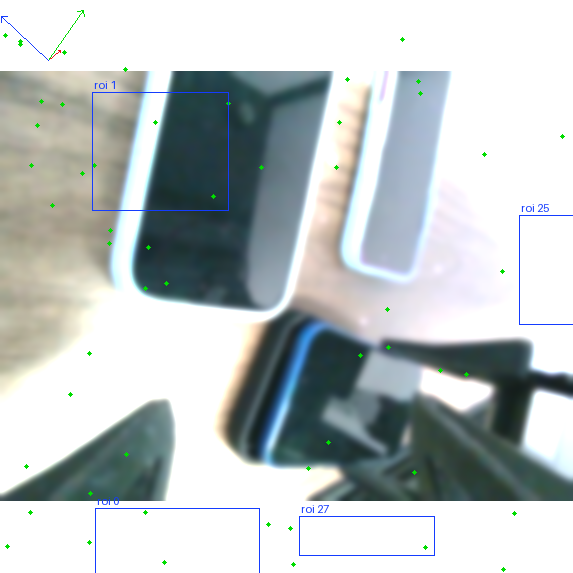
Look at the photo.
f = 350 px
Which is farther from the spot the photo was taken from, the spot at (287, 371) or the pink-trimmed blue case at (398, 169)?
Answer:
the pink-trimmed blue case at (398, 169)
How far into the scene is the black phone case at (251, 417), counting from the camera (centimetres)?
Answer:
about 15.6 cm
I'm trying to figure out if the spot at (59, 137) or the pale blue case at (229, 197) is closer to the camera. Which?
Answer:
the spot at (59, 137)
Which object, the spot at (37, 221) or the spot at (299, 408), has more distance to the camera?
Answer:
the spot at (299, 408)
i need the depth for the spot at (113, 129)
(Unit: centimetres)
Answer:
about 11.0 cm
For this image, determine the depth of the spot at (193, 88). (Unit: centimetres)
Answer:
about 11.3 cm
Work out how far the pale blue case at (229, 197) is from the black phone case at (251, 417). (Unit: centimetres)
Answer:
about 9.5 cm
